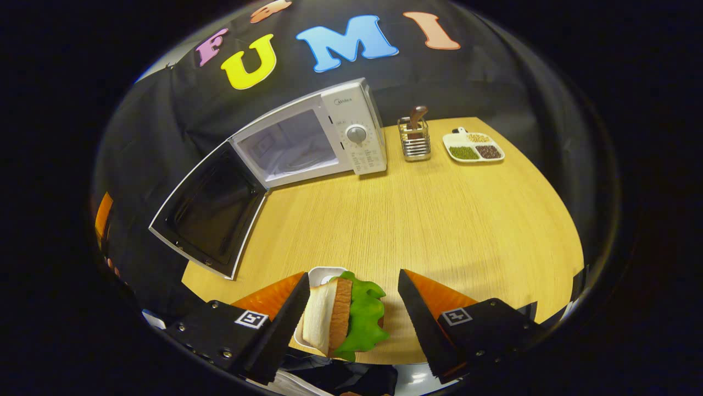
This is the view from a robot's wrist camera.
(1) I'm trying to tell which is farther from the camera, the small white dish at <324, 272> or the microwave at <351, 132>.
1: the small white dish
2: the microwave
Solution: 2: the microwave
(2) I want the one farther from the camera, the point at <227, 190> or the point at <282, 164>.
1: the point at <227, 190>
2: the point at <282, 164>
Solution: 2: the point at <282, 164>
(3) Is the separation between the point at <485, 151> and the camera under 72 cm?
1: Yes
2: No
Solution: 1: Yes
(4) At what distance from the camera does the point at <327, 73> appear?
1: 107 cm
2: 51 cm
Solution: 2: 51 cm
